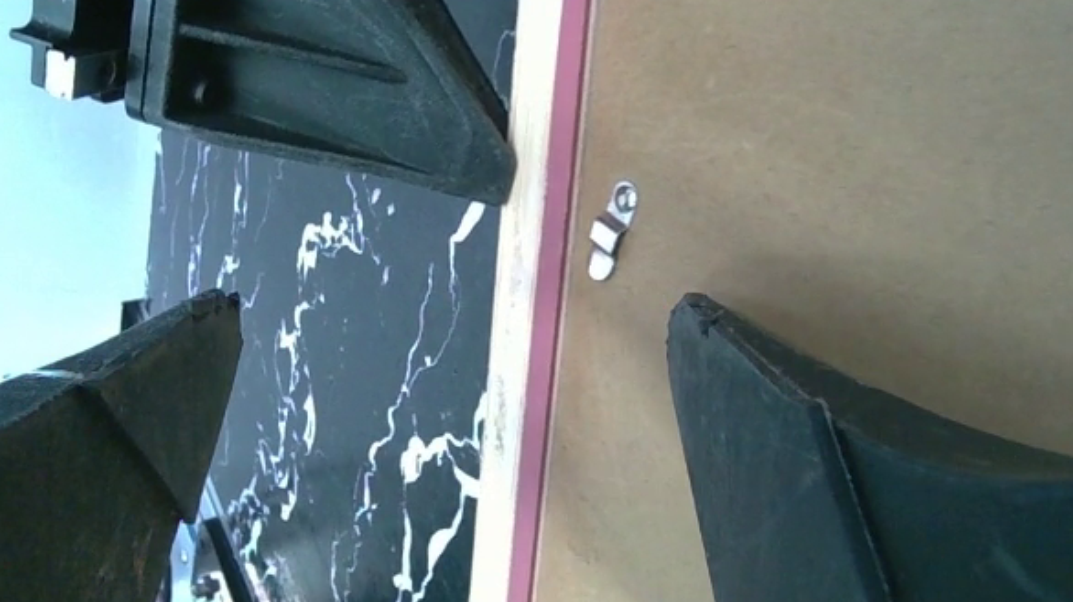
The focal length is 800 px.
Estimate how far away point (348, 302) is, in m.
0.304
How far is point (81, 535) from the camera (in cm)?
9.1
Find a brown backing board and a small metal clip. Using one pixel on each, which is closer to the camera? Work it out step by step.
Brown backing board: pixel (925, 97), depth ≈ 11.8 cm
Small metal clip: pixel (608, 229), depth ≈ 17.2 cm
Depths: 11.8 < 17.2
Answer: brown backing board
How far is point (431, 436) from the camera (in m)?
0.260
